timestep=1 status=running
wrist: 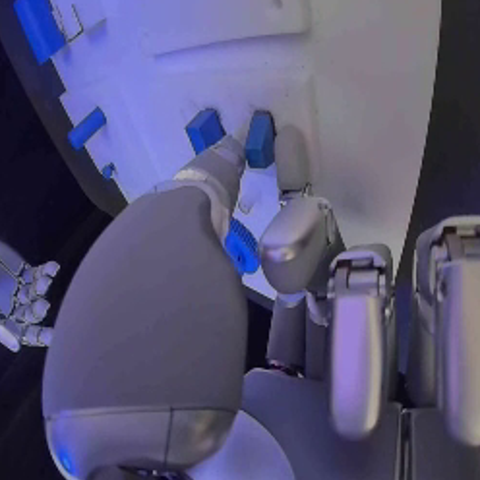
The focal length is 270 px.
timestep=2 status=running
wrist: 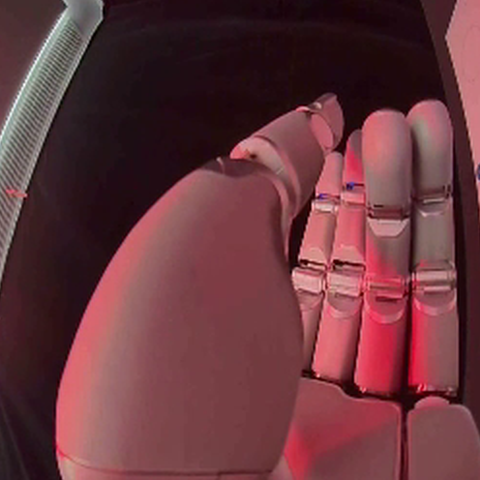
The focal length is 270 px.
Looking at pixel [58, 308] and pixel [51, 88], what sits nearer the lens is pixel [58, 308].
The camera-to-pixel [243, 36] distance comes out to 90.7 centimeters.
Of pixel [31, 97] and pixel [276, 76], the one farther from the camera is pixel [31, 97].
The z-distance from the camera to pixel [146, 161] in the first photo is 24.8 centimeters.
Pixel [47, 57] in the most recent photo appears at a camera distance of 127.5 centimeters.
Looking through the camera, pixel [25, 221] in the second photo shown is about 133.9 centimeters away.
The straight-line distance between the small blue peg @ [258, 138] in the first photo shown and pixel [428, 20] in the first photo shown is 8.2 centimeters.
